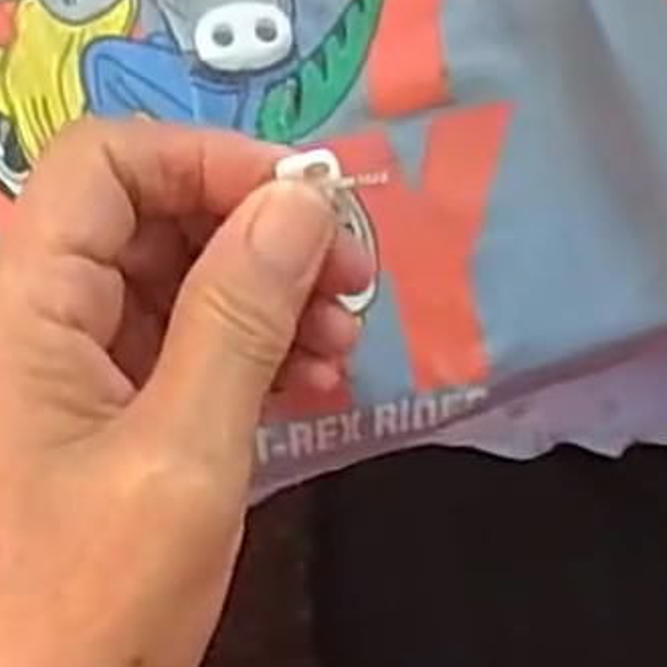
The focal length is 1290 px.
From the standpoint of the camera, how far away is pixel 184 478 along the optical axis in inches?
8.61

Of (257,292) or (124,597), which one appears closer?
(124,597)

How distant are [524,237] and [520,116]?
29mm

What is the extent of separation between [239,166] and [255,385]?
0.043 metres

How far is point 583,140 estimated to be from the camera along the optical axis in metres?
0.313

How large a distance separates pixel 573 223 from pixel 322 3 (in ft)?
0.260

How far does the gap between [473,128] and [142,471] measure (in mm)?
134

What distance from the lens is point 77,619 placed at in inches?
8.50

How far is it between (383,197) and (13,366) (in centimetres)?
11.3

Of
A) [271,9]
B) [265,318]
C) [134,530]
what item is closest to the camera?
[134,530]

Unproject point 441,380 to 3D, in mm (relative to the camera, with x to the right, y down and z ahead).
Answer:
(25, 11, 301)

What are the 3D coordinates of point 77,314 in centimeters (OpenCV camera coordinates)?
(-4.7, -0.3, 23.1)

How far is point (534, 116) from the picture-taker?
0.312 m

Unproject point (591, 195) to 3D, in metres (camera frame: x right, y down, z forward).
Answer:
(0.061, -0.033, 0.311)

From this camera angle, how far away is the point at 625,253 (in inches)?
12.17

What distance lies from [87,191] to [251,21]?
86 millimetres

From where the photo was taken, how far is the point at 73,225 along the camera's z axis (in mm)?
231

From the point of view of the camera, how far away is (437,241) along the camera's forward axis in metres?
0.304

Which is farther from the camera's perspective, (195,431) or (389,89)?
(389,89)

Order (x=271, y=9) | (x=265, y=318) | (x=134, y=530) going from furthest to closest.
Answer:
(x=271, y=9), (x=265, y=318), (x=134, y=530)

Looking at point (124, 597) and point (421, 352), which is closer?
point (124, 597)

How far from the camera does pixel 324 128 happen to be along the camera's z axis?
0.304 meters

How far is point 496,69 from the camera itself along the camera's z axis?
0.312 m
